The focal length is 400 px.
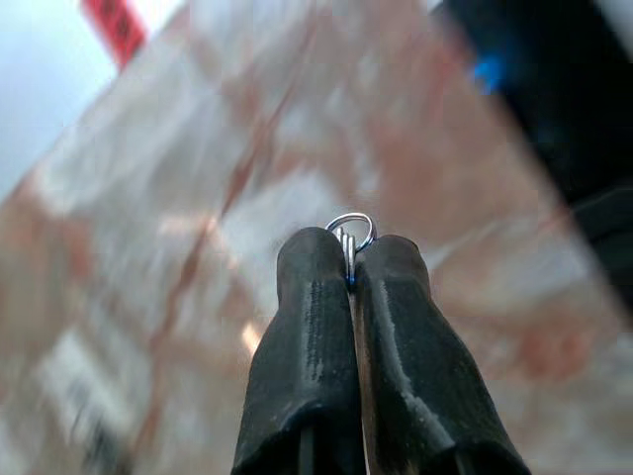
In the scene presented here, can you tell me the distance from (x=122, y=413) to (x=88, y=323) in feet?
0.321

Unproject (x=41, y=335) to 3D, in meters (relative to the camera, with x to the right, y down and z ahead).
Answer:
(-0.301, 0.108, 0.432)

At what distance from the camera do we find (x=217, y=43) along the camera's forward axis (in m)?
0.289

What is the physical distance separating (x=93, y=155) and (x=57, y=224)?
87mm

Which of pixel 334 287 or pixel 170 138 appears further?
pixel 170 138

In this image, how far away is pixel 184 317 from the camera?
34.6 cm

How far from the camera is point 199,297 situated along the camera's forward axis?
0.336 meters

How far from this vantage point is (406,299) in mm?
69

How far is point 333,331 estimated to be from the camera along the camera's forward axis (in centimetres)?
6.3

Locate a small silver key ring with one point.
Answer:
[351, 229]

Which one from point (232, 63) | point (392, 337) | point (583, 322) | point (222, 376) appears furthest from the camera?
point (222, 376)

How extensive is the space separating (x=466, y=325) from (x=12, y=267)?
1.516 ft

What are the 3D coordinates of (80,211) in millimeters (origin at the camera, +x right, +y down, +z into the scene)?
(-223, -24, 374)

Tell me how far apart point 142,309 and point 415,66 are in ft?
0.997

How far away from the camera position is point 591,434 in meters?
0.243

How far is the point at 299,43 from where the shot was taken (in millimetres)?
266

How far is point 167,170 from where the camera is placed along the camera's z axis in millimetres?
326

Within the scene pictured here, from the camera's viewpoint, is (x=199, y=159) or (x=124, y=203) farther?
(x=124, y=203)
